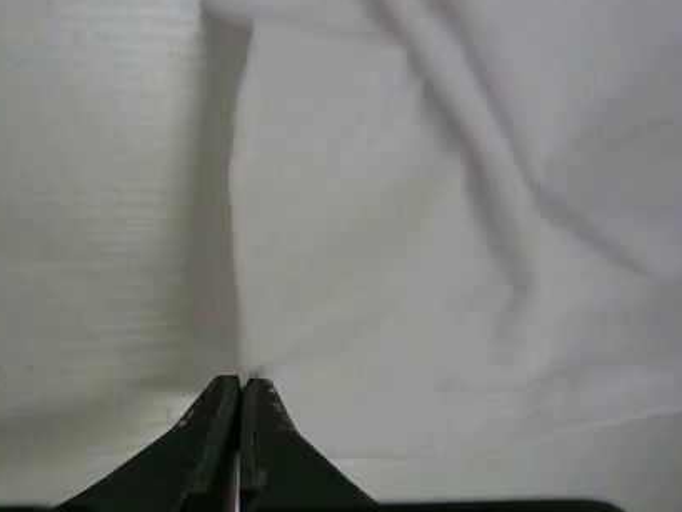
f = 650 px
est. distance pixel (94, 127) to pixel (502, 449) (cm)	18
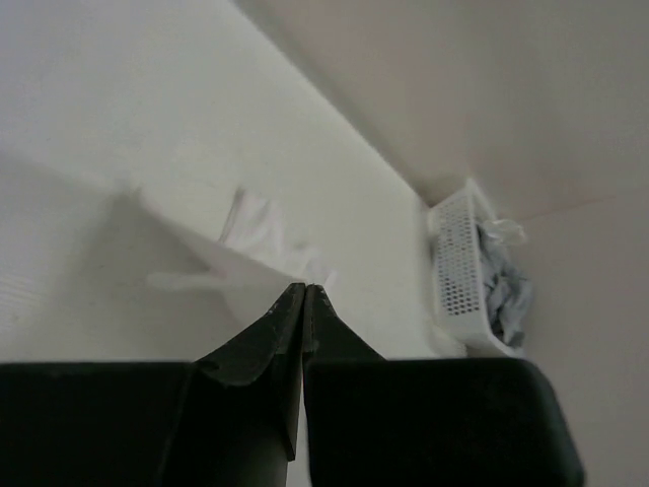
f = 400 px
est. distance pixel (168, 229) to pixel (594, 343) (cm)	83
